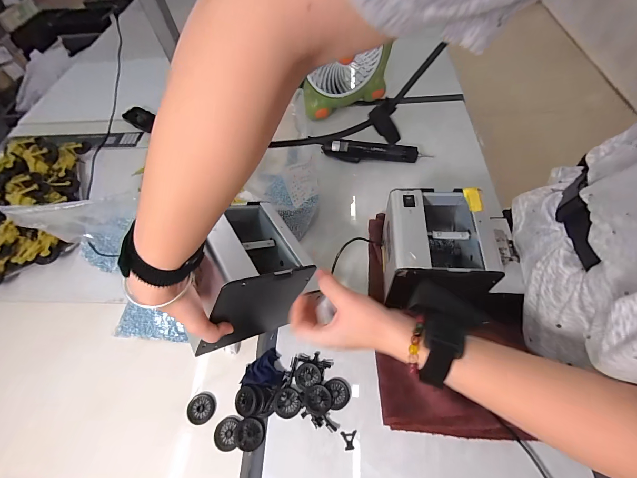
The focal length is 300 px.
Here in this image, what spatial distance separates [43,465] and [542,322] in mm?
660

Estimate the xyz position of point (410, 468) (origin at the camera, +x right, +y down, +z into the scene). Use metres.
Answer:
(0.114, 0.285, 0.373)

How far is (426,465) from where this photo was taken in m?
0.37

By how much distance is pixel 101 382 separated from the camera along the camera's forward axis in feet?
1.53

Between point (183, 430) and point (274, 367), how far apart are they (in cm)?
15.0

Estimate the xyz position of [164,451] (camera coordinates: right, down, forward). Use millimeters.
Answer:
(-211, 291, 411)

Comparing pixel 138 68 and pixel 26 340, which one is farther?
pixel 138 68

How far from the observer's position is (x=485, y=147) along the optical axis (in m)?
0.66

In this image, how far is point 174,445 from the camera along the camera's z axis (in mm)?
413

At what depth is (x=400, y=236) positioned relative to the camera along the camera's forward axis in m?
0.39

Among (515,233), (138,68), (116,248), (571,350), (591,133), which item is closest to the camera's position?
(571,350)

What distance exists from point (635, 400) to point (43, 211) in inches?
24.70

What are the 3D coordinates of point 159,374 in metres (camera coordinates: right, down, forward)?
(-0.253, 0.216, 0.478)

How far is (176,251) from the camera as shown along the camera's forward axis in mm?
231

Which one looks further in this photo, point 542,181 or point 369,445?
point 542,181

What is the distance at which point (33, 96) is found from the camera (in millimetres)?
1054

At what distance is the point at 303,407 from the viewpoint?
0.41 metres

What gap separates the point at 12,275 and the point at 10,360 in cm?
15.5

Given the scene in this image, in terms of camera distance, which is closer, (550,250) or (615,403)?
(615,403)

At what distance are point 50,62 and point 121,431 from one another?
1287mm

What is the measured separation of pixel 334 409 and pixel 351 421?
27 mm

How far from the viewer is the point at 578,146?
610mm

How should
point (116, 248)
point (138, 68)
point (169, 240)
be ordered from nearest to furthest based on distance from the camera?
point (169, 240)
point (116, 248)
point (138, 68)
